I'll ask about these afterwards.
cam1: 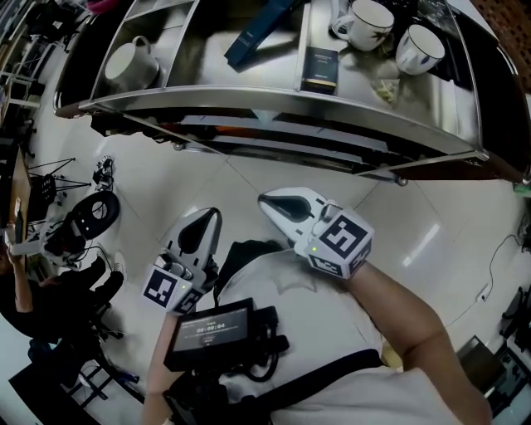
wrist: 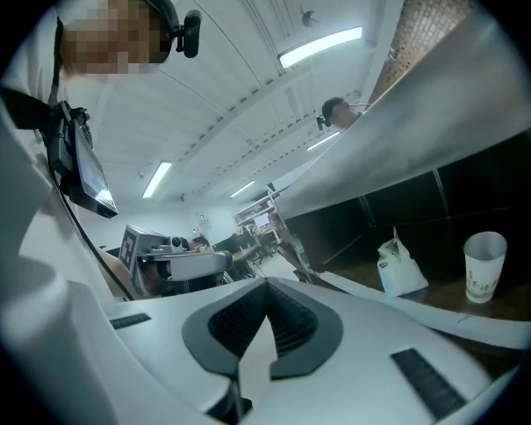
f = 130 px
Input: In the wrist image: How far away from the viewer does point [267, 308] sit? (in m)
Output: 0.10 metres
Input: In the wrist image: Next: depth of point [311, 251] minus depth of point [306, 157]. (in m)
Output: -3.41 metres
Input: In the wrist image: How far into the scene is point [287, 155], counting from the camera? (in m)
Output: 3.94 metres
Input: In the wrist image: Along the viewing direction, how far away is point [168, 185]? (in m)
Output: 2.66 metres
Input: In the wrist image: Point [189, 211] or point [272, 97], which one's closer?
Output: point [272, 97]
